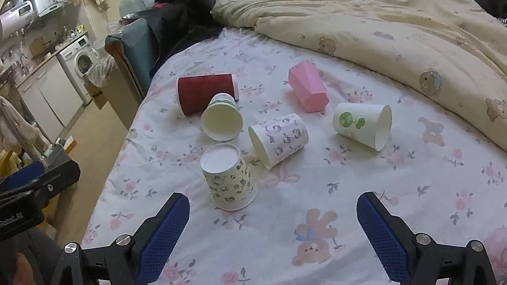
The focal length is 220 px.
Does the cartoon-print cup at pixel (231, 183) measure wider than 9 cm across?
No
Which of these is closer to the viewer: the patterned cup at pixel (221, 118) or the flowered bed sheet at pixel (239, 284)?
flowered bed sheet
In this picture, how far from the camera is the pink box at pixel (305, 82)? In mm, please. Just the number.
397
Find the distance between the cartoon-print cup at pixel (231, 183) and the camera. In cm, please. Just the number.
25.7
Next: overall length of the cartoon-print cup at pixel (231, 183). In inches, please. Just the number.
3.6
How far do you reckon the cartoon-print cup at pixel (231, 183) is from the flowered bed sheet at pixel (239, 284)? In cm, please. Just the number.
12.3
